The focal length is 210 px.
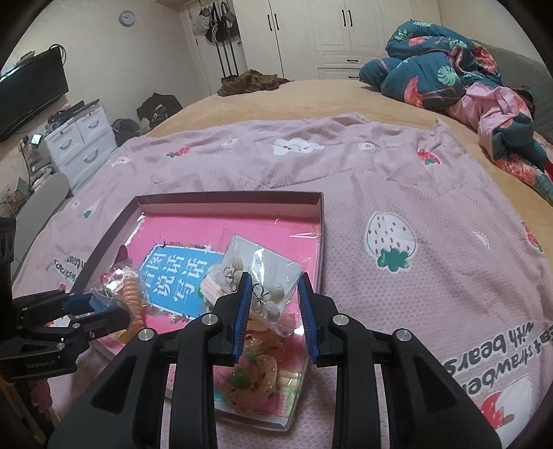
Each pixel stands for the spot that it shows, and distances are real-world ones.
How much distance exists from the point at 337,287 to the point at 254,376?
0.361ft

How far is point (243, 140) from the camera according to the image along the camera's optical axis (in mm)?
435

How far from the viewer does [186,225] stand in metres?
0.287

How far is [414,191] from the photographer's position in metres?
0.242

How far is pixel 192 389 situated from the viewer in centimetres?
4.4

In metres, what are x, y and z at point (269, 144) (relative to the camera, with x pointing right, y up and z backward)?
(-0.012, 0.167, -0.407)

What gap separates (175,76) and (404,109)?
2831mm

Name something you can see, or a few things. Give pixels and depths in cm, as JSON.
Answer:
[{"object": "earring bag", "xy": [272, 272], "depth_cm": 12.7}, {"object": "lilac blanket", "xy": [397, 180], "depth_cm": 26.6}]

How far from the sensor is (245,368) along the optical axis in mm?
115

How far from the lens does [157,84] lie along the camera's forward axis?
1835mm

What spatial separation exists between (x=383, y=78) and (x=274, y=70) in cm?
166.3

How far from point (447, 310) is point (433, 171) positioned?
0.787ft

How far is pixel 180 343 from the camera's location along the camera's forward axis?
63mm

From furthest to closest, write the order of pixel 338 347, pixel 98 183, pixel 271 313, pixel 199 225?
pixel 98 183 > pixel 199 225 > pixel 271 313 > pixel 338 347

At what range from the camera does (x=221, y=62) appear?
238.0 centimetres

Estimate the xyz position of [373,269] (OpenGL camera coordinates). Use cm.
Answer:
(9.5, -4.1, -18.5)

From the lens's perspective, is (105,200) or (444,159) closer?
(444,159)

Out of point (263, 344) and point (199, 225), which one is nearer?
point (263, 344)
